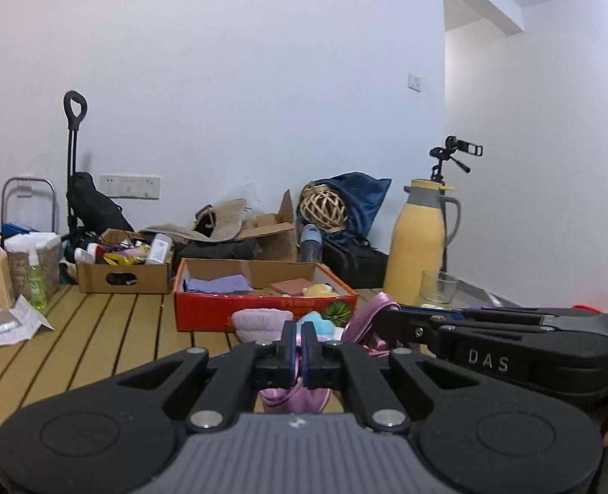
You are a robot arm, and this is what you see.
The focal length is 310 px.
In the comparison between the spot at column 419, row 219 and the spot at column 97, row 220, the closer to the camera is the spot at column 419, row 219.
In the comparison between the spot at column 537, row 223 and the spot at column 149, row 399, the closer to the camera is the spot at column 149, row 399.
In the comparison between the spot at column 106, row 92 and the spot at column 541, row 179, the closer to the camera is the spot at column 106, row 92.
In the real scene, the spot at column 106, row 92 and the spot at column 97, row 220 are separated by 54.5 centimeters, point to point.
